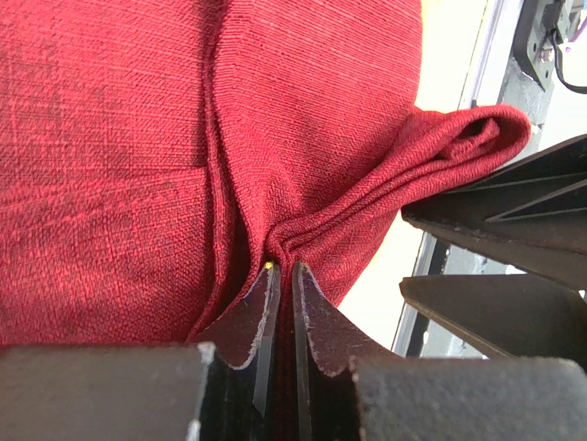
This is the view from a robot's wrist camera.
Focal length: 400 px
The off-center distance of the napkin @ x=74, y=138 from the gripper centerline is 5.3 cm left.
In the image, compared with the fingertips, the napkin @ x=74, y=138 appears higher.
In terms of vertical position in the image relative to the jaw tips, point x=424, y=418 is further down.
